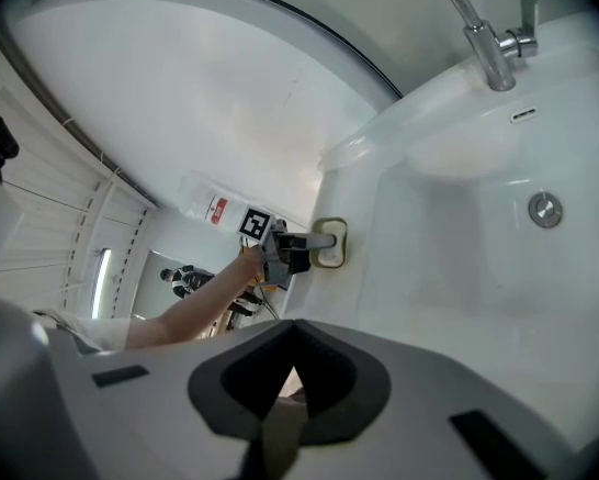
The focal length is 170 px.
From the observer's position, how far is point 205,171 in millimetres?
920

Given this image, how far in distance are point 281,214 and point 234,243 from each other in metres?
2.50

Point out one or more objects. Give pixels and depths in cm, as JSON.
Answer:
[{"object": "dish", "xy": [329, 256], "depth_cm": 32.7}]

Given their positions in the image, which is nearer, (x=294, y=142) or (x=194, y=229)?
(x=294, y=142)

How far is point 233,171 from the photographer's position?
2.698 ft

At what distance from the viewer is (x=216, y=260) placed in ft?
11.01

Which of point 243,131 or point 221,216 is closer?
point 243,131

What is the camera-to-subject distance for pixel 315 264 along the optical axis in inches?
13.84

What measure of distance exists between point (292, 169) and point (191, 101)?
0.46 metres

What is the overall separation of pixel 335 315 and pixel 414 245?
0.620ft

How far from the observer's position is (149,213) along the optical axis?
2.91 m

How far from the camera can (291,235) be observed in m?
0.31

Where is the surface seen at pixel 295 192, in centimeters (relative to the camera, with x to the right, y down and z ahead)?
(-1.9, -24.6, 84.4)

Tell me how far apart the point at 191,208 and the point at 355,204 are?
3.624 feet

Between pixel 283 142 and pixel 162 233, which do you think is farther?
pixel 162 233

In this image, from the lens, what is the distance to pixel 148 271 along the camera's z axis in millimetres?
3063

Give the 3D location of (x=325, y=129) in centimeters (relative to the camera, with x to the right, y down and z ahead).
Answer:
(7.4, -30.9, 41.1)

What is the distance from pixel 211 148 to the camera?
25.92 inches
